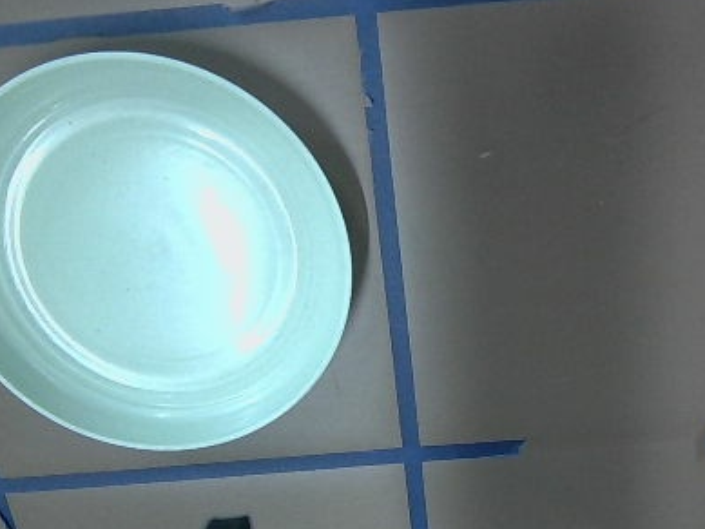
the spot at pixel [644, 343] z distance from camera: 0.428 meters
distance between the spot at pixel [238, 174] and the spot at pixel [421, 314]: 0.114 meters
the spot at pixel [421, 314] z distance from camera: 0.436 meters
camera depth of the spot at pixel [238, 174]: 0.415 meters
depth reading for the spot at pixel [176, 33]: 0.405 meters
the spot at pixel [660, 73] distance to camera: 0.387 meters
